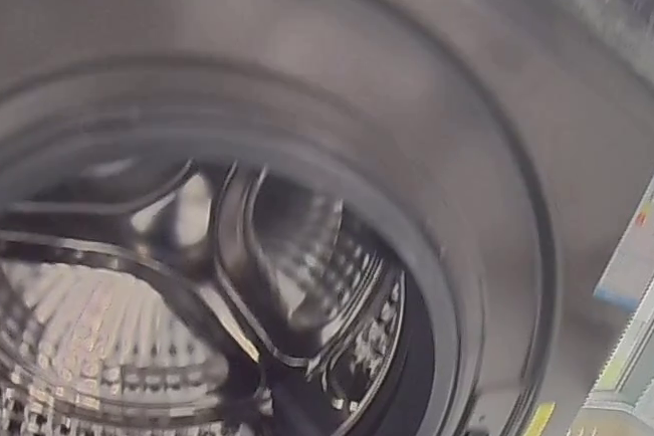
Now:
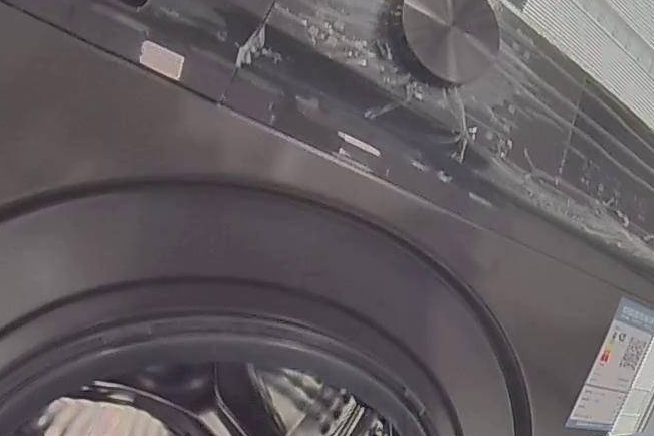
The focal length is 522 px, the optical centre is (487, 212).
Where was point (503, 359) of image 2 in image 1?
[537, 201]
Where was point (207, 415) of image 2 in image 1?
[206, 288]
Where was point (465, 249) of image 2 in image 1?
[506, 61]
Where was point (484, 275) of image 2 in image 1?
[524, 96]
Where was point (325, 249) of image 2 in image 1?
[349, 37]
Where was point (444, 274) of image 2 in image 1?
[481, 87]
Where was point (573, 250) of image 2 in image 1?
[619, 86]
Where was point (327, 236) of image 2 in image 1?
[351, 21]
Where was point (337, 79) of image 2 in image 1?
out of view
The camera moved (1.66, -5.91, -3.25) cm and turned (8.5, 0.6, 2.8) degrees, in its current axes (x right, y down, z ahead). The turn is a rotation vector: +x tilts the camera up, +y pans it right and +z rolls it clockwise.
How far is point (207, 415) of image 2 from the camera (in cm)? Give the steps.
Match in image 1: (206, 288)
Lens distortion: too large to triangulate
Depth ≈ 50.1 cm
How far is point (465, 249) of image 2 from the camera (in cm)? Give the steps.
Match in image 1: (506, 61)
Lens distortion: small
Without the rotation = (506, 61) rotated by (-8.5, -0.6, -2.8) degrees = (495, 141)
Shift in y = 141 - 249 = -108 px
Pixels from centre = 141 - 212 = -71 px
Depth = (focal length * move down - pixels from centre * move ahead) / shift = (522 * (-5.91) - (-71) * (-3.25)) / (-108) = (-3085.02 - 230.75) / (-108) = -3315.77 / (-108) = 30.7 cm
